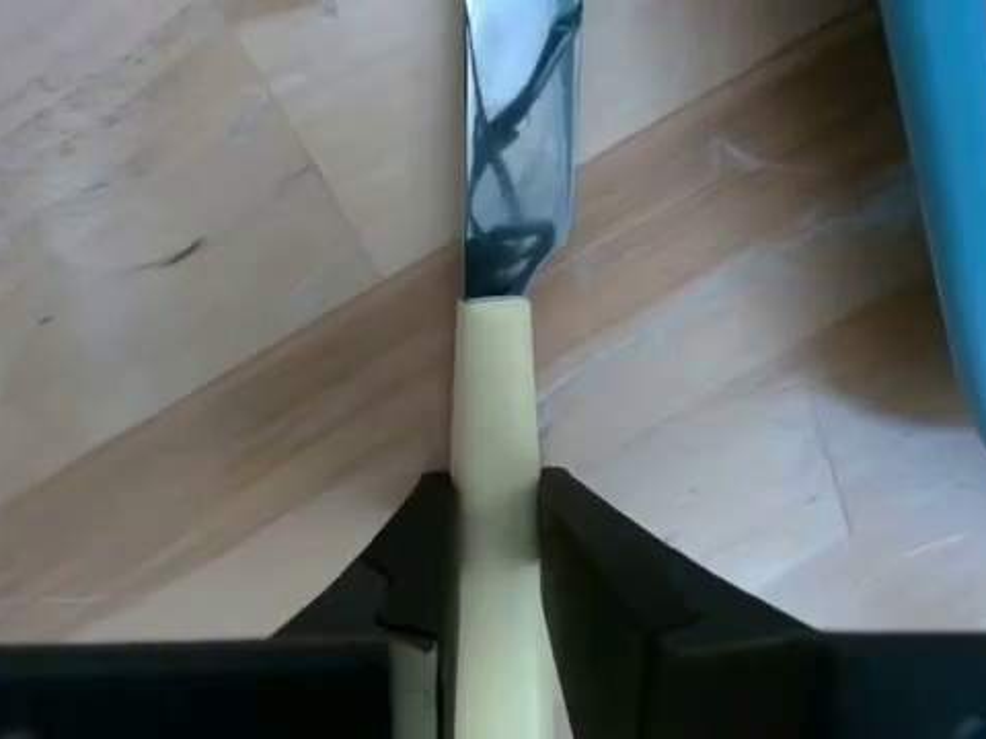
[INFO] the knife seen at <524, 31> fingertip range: 68 mm.
